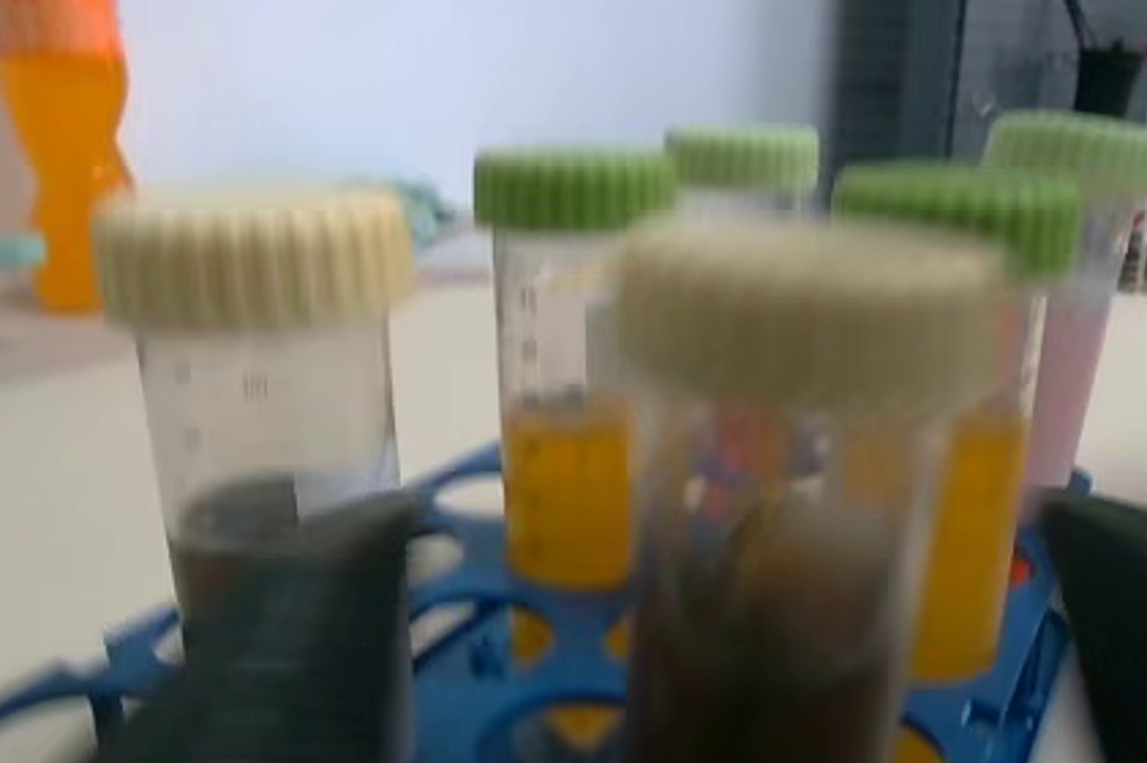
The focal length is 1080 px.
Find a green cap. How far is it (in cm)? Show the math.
Location: (1023, 211)
Edges: (836, 198), (1081, 233)
Apparent size = √((1081 − 836)² + (233 − 198)²) = 247 px
Physical size ≈ 3.2 cm
Depth = focal length × physical size / apparent size = 1080 × 3.2 / 247 = 14.0 cm
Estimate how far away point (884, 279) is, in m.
0.08
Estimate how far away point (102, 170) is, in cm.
56.0
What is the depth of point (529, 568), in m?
0.19
